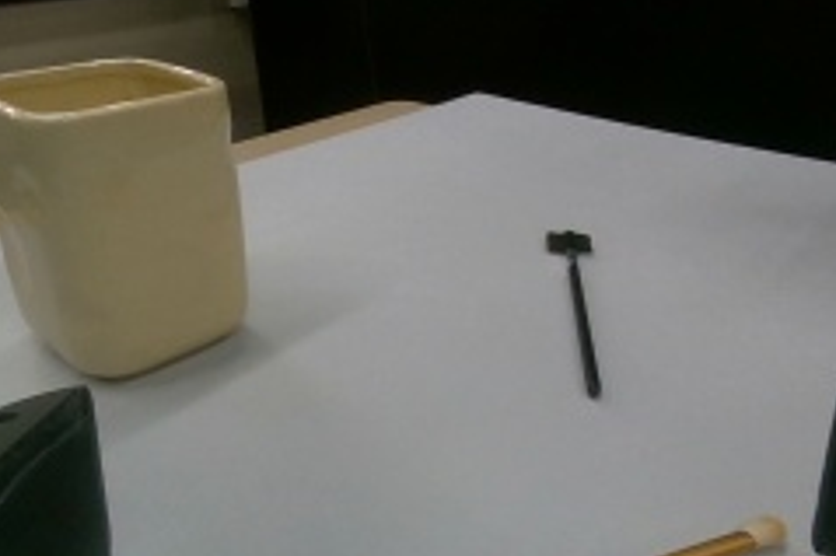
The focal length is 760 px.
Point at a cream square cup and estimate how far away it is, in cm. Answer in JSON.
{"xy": [106, 215], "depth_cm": 27.2}
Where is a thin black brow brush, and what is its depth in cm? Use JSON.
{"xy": [582, 309], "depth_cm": 36.2}
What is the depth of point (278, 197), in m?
0.497
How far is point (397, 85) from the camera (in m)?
1.524
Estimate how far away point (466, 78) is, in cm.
137.2
